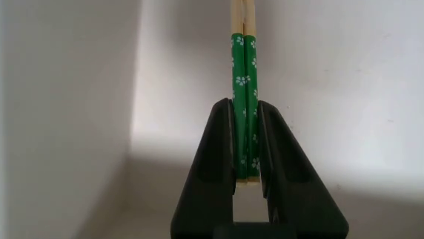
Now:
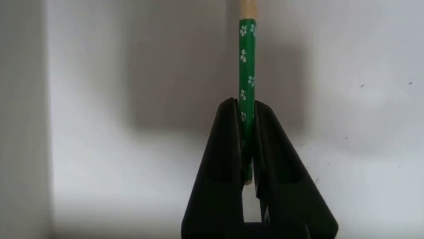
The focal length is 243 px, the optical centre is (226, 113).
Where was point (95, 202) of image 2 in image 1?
[156, 137]
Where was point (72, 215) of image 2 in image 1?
[141, 146]
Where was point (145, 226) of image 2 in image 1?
[186, 157]
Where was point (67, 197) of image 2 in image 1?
[140, 133]
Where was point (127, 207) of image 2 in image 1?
[176, 142]
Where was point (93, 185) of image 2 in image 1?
[156, 126]
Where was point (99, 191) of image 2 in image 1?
[160, 130]
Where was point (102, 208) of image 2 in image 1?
[160, 142]
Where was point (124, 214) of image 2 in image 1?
[173, 148]
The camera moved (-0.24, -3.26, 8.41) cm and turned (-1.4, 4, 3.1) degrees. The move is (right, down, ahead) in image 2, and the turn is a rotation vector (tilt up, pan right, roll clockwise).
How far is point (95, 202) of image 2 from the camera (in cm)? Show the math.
Match in image 1: (156, 137)
Lens distortion: small
Corrected for the turn = (156, 137) rotated by (1.4, -4, -3.1) degrees = (139, 136)
Disparity in y = 136 − 202 = -66 px
Pixels from centre = 136 − 113 = 23 px
Depth = (focal length × move down − pixels from centre × move ahead) / disparity = (243 × (-3.26) − 23 × 8.41) / (-66) = (-792.18 − 193.43) / (-66) = -985.61 / (-66) = 14.9 cm
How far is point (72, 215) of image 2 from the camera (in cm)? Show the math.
Match in image 1: (141, 146)
Lens distortion: small
Corrected for the turn = (141, 146) rotated by (1.4, -4, -3.1) degrees = (124, 146)
Disparity in y = 146 − 215 = -69 px
Pixels from centre = 146 − 113 = 33 px
Depth = (focal length × move down − pixels from centre × move ahead) / disparity = (243 × (-3.26) − 33 × 8.41) / (-69) = (-792.18 − 277.53) / (-69) = -1069.71 / (-69) = 15.5 cm
